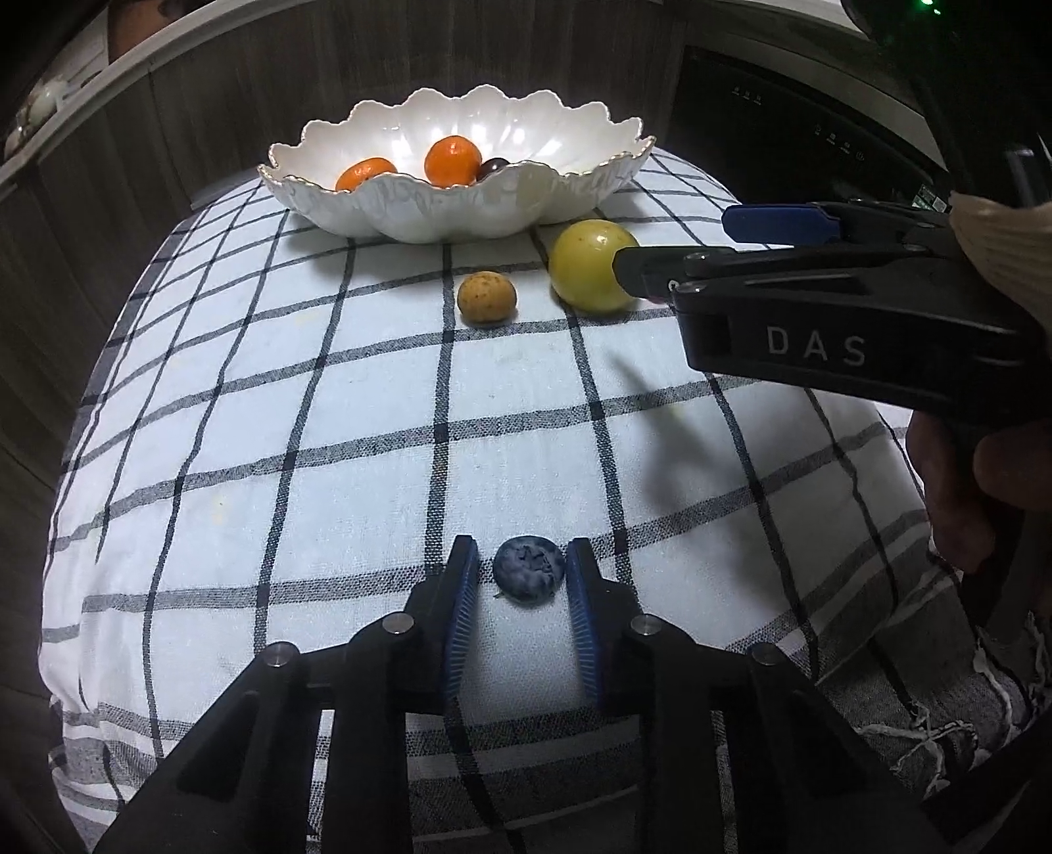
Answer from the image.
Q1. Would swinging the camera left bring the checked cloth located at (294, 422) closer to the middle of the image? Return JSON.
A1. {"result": "yes"}

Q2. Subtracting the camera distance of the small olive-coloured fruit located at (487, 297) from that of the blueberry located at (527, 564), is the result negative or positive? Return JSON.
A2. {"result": "negative"}

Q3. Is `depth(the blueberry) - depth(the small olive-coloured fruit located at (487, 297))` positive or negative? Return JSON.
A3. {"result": "negative"}

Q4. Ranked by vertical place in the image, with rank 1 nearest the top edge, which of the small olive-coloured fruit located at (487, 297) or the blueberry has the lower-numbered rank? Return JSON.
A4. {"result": "the small olive-coloured fruit"}

